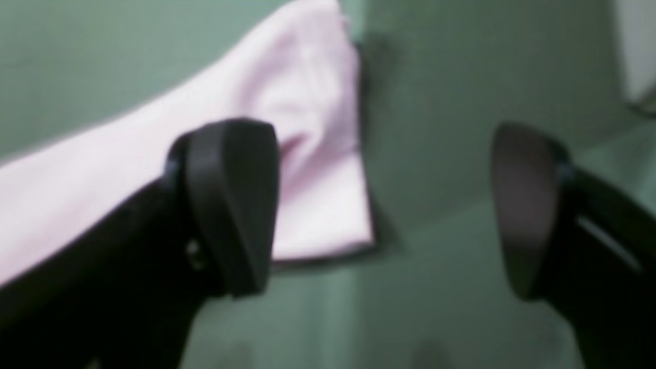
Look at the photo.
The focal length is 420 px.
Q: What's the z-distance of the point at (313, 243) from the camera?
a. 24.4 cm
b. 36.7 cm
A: a
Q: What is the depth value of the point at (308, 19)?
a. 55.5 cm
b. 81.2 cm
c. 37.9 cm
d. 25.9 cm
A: d
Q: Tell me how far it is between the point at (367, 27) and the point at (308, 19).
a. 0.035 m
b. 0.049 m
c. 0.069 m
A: b
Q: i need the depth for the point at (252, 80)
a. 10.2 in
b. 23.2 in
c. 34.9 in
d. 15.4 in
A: a
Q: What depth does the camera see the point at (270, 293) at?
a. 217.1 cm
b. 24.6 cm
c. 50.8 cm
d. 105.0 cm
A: b
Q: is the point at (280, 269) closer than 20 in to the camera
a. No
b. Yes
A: b
